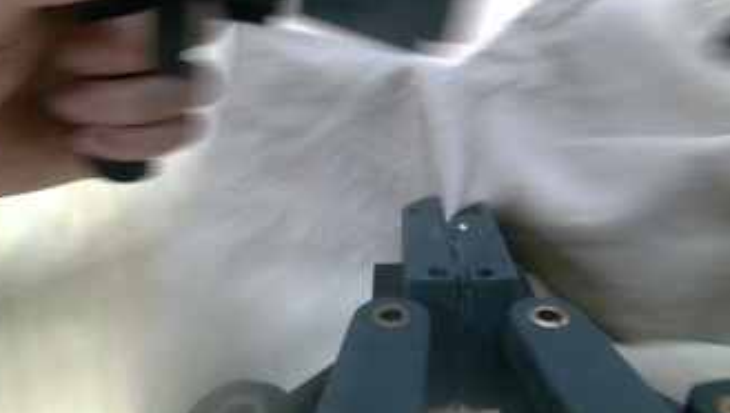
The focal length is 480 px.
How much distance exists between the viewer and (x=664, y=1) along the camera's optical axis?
223mm

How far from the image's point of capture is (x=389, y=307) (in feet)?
0.241

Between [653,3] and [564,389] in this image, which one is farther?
[653,3]

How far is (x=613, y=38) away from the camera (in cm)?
21.4

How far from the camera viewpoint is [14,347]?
244 mm

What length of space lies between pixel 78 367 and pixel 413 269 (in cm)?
20.3

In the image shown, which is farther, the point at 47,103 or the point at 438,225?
the point at 47,103

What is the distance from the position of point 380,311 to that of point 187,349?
6.57 inches

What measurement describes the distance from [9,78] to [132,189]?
14.6 centimetres

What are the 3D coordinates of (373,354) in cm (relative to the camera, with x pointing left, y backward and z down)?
(-0.1, -6.2, 1.9)

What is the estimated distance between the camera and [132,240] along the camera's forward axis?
274 millimetres

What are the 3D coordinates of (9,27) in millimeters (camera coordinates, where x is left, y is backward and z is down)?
(105, -151, -53)

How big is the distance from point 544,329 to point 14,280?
0.307 m

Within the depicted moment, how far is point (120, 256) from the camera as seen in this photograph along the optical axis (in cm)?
26.8

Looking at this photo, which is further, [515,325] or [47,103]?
[47,103]

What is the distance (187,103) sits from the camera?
0.188m

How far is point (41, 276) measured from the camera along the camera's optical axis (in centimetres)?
27.7
